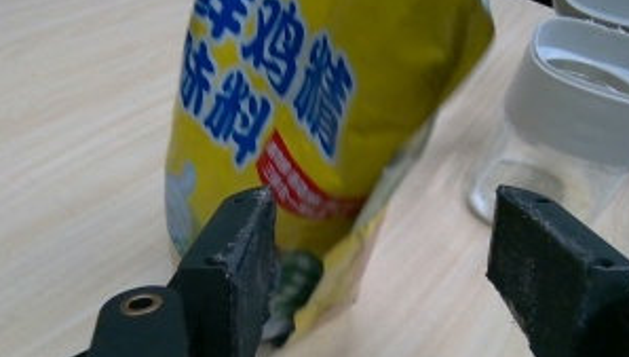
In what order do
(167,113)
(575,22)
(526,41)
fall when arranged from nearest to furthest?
(575,22)
(167,113)
(526,41)

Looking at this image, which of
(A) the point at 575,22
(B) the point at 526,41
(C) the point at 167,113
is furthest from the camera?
(B) the point at 526,41

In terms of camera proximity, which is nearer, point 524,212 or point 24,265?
point 524,212

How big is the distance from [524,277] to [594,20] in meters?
0.225

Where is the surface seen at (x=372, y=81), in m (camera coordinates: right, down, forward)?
(0.015, -0.025, 0.120)

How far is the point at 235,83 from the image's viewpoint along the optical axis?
15.3 cm

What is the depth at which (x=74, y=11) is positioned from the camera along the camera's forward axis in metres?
0.410

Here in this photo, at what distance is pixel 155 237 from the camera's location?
243mm

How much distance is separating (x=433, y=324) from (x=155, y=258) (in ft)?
0.468

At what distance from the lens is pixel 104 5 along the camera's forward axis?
0.424 meters

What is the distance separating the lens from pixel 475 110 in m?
0.355

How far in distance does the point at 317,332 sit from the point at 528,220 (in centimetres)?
14.8

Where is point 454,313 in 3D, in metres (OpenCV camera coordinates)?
(0.071, 0.068, 0.224)

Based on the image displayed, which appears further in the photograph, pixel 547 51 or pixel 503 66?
pixel 503 66

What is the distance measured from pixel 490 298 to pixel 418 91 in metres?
0.157

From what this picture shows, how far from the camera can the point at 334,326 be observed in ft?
0.705

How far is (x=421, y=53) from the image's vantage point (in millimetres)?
112

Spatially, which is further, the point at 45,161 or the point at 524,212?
the point at 45,161

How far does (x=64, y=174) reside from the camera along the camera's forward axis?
0.885 feet

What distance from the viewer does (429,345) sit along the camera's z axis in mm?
211

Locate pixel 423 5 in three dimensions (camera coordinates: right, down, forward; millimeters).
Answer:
(26, -41, 108)

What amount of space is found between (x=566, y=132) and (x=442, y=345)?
0.117m

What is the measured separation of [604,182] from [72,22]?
41.1 centimetres
